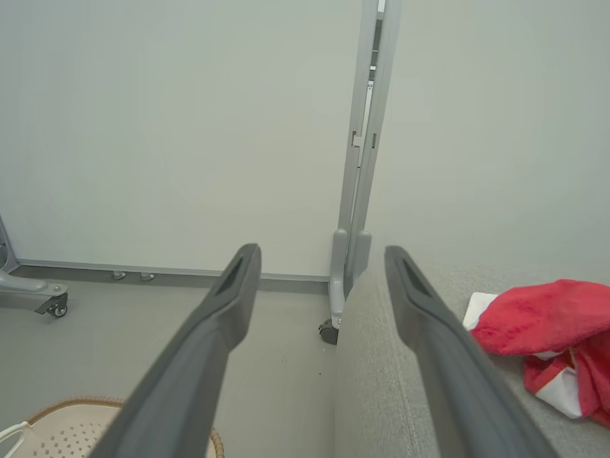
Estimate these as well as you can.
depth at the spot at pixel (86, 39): 68.2 centimeters
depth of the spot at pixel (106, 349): 74.2 centimeters
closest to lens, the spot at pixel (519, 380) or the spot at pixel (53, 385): the spot at pixel (519, 380)
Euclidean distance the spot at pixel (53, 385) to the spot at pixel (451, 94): 109.5 centimeters
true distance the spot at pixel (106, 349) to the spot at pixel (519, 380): 83.0 centimeters
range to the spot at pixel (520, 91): 71.6 centimeters
